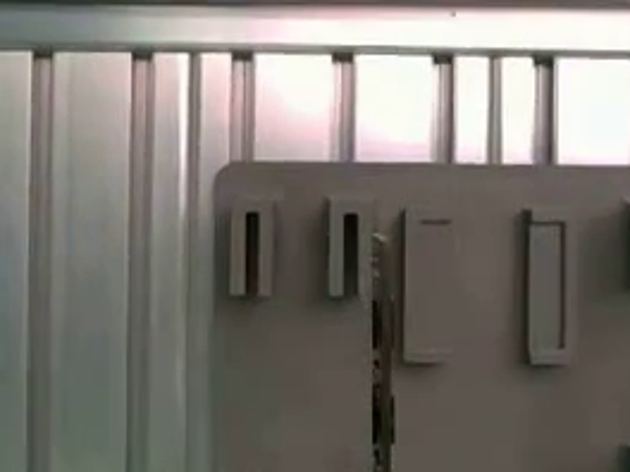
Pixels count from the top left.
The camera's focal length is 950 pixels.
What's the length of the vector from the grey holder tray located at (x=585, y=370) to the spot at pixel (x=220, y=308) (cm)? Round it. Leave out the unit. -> 14
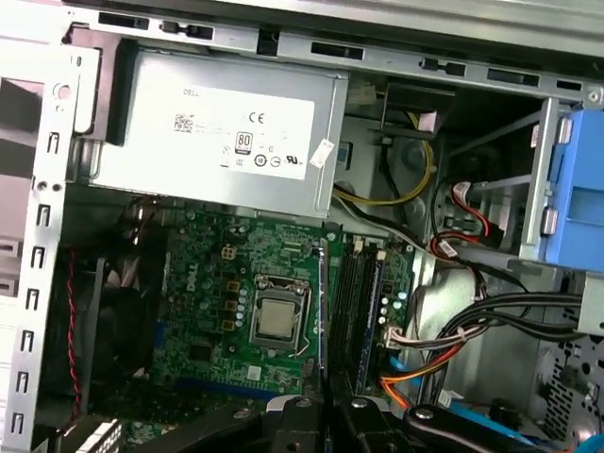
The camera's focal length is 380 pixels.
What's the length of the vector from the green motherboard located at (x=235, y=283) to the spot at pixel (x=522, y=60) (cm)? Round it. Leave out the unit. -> 27
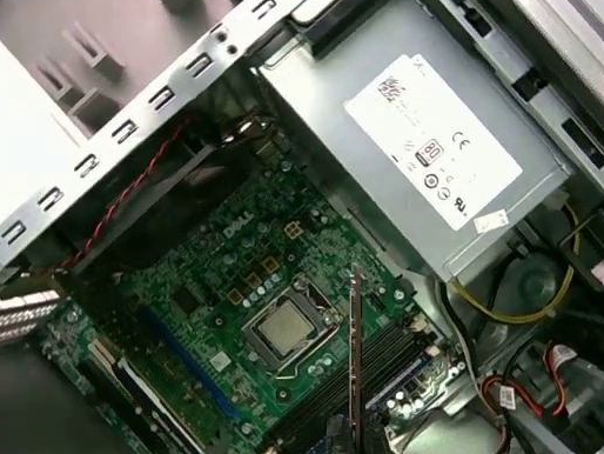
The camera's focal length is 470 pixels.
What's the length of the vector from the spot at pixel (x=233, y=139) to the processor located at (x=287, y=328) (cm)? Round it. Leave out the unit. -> 15
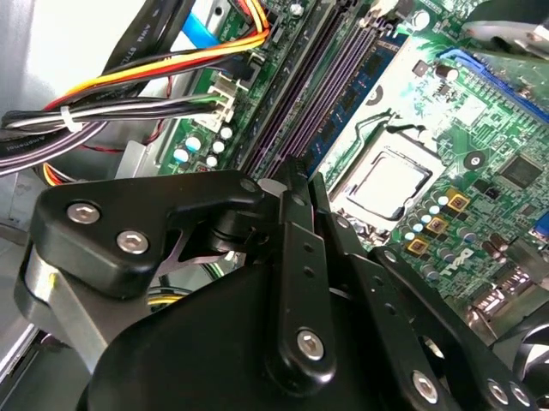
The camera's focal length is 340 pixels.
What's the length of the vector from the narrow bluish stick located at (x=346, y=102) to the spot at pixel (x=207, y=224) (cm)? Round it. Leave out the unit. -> 9
